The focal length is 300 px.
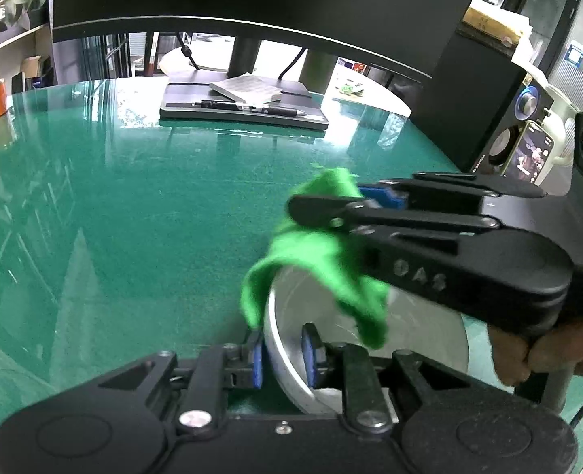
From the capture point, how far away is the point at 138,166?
0.848 feet

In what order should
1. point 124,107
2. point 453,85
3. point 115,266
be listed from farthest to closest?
point 453,85 > point 124,107 > point 115,266

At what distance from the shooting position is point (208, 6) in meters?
0.273

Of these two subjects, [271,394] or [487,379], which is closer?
[271,394]

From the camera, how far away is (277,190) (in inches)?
11.15

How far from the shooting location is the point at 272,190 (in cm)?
28.1

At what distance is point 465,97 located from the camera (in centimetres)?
45.1

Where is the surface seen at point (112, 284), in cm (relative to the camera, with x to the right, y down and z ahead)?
(-11.9, 3.0, 17.2)

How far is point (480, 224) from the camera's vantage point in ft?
0.345

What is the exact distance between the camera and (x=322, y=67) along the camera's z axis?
2.057 feet

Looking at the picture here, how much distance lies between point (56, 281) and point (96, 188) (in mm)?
101

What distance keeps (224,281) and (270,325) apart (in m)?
0.086

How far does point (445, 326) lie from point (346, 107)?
0.466 meters

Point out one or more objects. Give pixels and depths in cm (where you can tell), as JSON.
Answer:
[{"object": "dark monitor", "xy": [239, 0]}, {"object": "bright green cloth", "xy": [320, 259], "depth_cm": 12.8}, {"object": "glossy green table", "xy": [138, 191], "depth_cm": 23.6}, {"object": "white bowl", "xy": [308, 299]}]

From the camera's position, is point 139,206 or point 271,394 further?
point 139,206

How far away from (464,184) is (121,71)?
261.7cm

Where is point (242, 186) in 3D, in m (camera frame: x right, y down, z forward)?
(-0.045, -0.047, 0.274)

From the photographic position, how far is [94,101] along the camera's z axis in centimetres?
33.3
